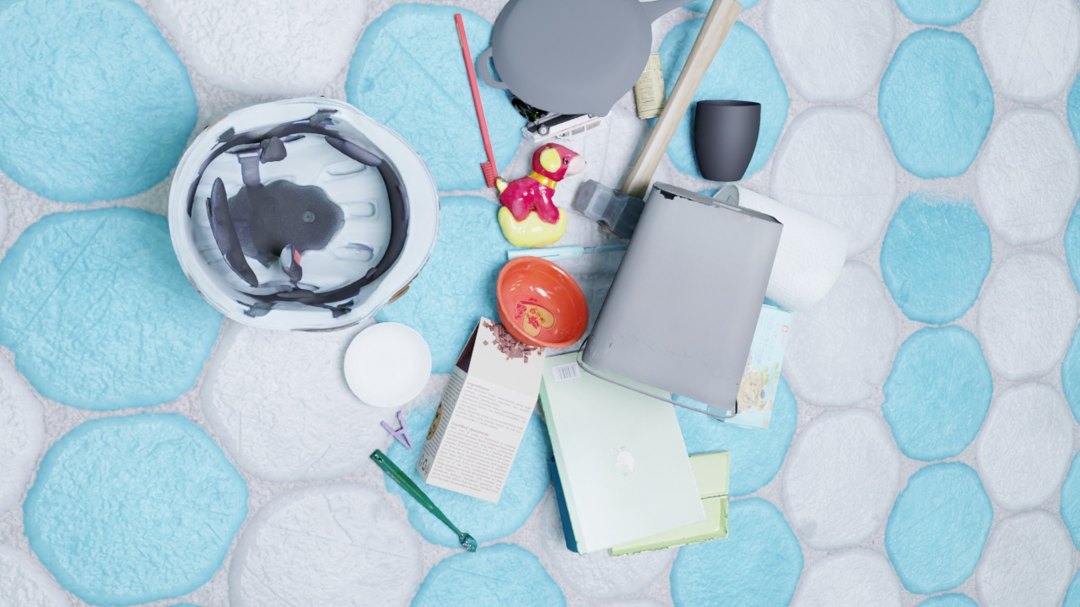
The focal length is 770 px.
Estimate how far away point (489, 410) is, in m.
0.927
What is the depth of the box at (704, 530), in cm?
108.9
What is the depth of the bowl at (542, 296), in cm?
96.5
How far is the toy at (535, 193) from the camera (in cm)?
96.7
